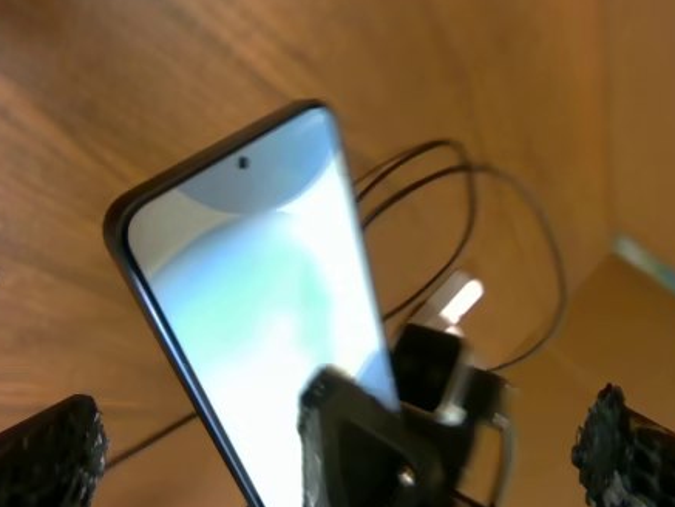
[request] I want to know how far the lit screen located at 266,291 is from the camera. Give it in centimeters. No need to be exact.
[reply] About 14 centimeters from the camera.
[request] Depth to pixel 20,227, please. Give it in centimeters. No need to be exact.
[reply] Approximately 28 centimeters.
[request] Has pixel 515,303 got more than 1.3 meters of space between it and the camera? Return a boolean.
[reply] false
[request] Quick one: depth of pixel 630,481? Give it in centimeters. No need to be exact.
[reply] Approximately 8 centimeters.
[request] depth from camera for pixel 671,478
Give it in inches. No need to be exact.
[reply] Around 3 inches.
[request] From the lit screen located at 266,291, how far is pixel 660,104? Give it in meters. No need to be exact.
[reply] Roughly 0.52 meters.
